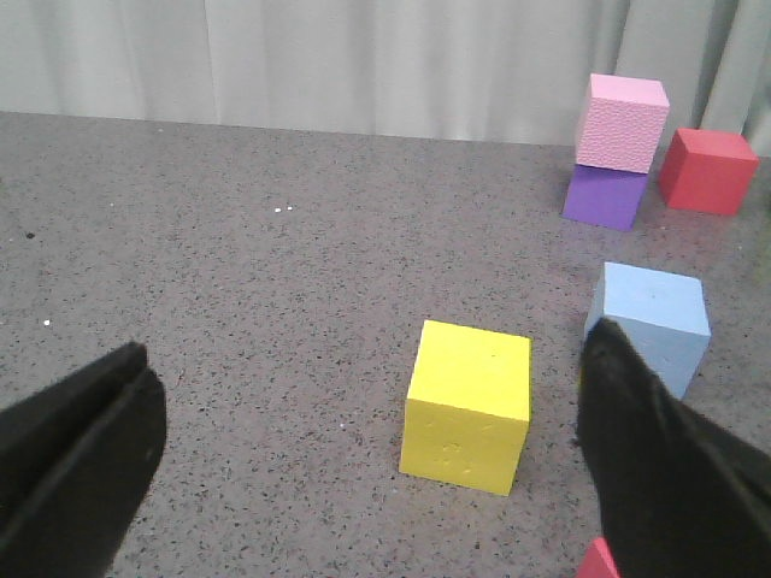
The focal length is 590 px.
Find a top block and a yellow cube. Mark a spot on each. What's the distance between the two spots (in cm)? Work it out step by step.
Top block: at (624, 111), depth ≈ 48.0 cm
Yellow cube: at (466, 414), depth ≈ 28.9 cm
Offset in the image plane ≈ 24.9 cm
Depth offset = 48.0 - 28.9 = 19.1 cm
Total distance = sqrt(offset in the image plane^2 + depth offset^2) = sqrt(24.9^2 + 19.1^2) = 31.4 cm
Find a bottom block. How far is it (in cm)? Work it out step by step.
Location: (604, 195)
Opposite edges: (569, 189), (638, 203)
Apparent size = sqrt((638 - 569)^2 + (203 - 189)^2) = 70 px
Actual size ≈ 6.0 cm
Depth = focal length * actual size / apparent size = 590 * 6.0 / 70 = 50.6 cm
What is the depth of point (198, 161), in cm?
62.1
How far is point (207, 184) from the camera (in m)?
0.582
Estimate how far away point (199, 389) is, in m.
0.370
